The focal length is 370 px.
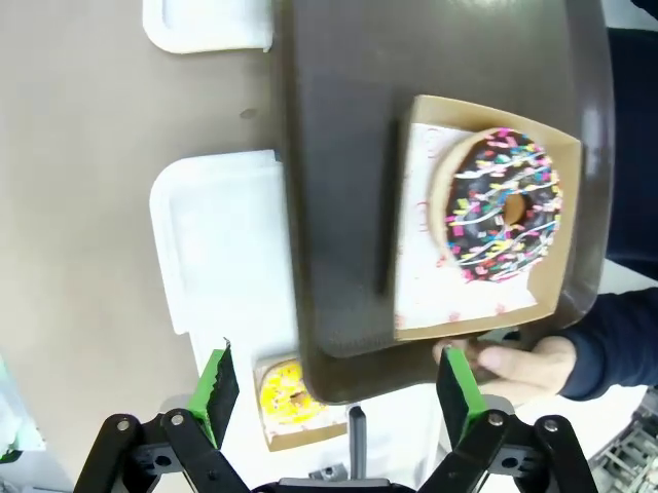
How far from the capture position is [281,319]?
0.428 metres

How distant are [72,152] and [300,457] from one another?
492 mm

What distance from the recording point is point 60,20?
10.07 inches

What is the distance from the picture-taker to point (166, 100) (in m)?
0.326

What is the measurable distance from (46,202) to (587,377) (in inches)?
22.19

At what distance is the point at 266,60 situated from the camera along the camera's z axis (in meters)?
0.347

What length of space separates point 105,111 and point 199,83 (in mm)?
102

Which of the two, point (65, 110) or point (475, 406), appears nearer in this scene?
point (475, 406)

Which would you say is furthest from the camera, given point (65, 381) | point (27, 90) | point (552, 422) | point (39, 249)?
point (65, 381)

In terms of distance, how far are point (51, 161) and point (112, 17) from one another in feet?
0.529

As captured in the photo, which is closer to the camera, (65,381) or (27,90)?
(27,90)

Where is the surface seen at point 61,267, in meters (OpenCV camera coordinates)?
(-0.292, 0.014, 0.332)

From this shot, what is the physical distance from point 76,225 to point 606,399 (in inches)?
56.71

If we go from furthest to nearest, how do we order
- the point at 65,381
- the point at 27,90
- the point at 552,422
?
the point at 65,381 → the point at 27,90 → the point at 552,422

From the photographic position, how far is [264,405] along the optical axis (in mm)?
423

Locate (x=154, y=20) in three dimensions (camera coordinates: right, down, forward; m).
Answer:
(-0.165, -0.222, 0.275)

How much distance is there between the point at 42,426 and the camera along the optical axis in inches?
14.29

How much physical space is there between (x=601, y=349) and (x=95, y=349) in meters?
0.545

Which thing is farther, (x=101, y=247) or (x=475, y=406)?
(x=101, y=247)

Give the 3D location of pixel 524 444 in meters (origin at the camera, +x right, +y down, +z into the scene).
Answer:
(0.053, 0.051, 0.082)

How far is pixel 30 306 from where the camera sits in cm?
32.7

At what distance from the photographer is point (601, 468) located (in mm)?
3214

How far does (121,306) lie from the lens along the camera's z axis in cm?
36.7
